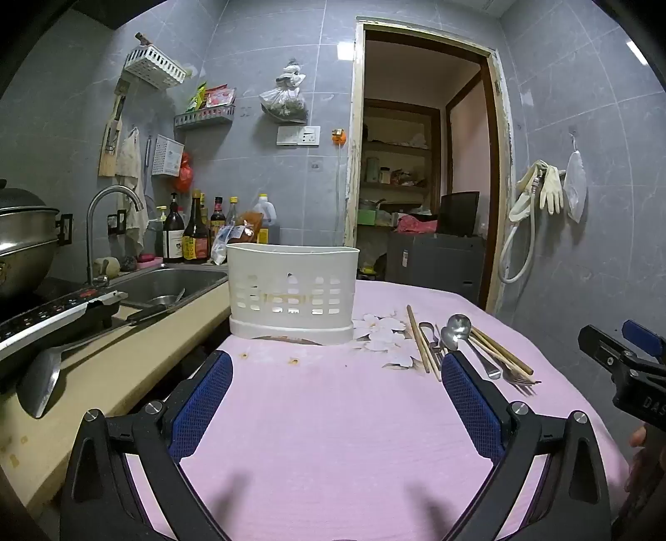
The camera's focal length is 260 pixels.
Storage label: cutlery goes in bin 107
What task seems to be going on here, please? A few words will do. Sorting utensils into a holder
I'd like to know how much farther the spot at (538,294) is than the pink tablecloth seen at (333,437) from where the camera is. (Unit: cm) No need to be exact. 66 cm
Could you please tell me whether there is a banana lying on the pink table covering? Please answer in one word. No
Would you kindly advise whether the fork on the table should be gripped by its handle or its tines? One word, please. Handle
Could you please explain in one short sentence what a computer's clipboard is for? It temporarily holds copied or cut data so that it can be pasted elsewhere.
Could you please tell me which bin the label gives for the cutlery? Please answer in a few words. Bin 107
